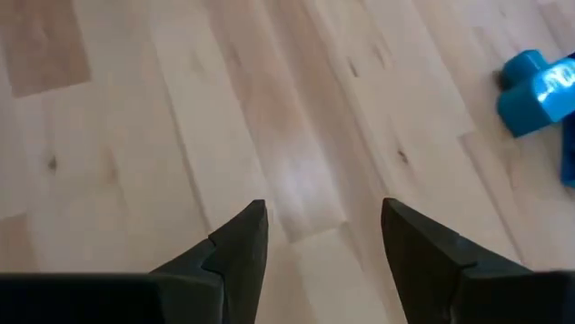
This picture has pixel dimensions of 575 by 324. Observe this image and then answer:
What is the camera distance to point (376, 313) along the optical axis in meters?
0.186

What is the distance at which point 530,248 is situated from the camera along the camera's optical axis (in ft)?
0.697

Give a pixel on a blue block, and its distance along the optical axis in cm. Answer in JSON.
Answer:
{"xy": [541, 89], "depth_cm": 21.2}

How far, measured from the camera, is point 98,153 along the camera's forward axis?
187 mm

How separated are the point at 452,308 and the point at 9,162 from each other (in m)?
0.235

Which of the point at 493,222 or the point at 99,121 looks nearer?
the point at 99,121

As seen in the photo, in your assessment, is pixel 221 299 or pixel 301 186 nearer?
pixel 221 299

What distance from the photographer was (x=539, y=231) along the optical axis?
0.217m

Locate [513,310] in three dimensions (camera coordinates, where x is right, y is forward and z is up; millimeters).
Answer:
(37, 47, -24)

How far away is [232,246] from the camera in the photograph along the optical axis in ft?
0.233

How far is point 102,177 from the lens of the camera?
7.23 inches

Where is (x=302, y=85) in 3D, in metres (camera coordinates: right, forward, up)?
(0.011, 0.220, 0.057)

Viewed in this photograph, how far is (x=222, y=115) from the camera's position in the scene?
20.5 centimetres

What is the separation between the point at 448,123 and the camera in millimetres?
230

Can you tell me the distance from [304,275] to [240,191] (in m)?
0.067

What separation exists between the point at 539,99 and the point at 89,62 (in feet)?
1.045

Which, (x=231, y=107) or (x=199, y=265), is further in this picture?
(x=231, y=107)

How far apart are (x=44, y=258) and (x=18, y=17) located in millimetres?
161
